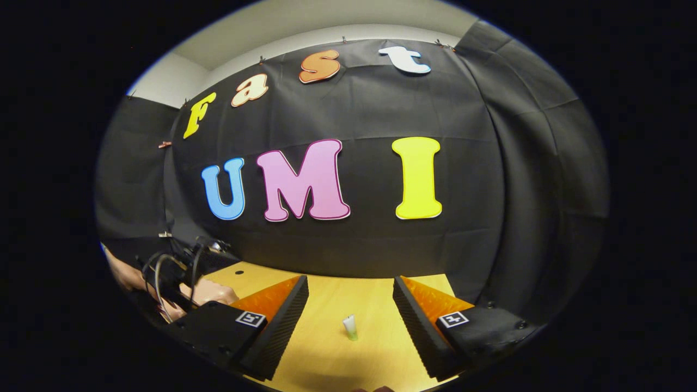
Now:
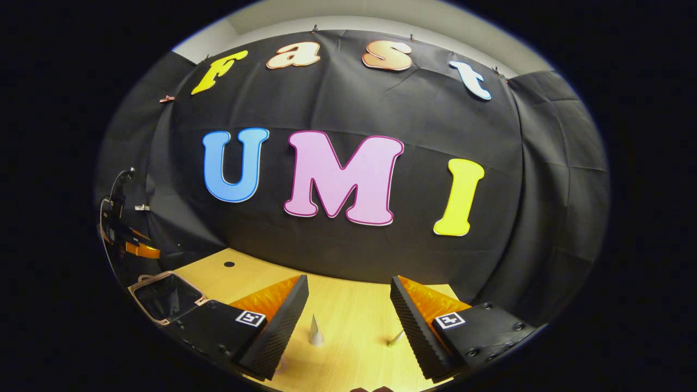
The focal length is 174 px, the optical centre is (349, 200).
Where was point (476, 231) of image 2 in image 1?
[452, 209]
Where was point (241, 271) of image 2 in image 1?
[248, 277]
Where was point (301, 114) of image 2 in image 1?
[262, 139]
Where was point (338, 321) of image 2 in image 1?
[315, 311]
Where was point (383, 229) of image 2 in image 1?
[345, 222]
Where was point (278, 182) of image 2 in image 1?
[258, 197]
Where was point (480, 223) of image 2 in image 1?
[453, 199]
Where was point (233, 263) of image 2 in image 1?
[242, 271]
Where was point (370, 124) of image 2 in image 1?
[312, 132]
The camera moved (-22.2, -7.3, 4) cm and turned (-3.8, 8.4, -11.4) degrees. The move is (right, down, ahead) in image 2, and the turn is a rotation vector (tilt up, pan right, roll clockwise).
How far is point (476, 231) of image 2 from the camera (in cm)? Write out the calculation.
In image 1: (452, 209)
Lens distortion: too large to triangulate
Depth by eye ≈ 53.5 cm
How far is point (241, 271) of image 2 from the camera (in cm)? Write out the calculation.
In image 1: (248, 277)
Lens distortion: too large to triangulate
Depth by eye ≈ 62.3 cm
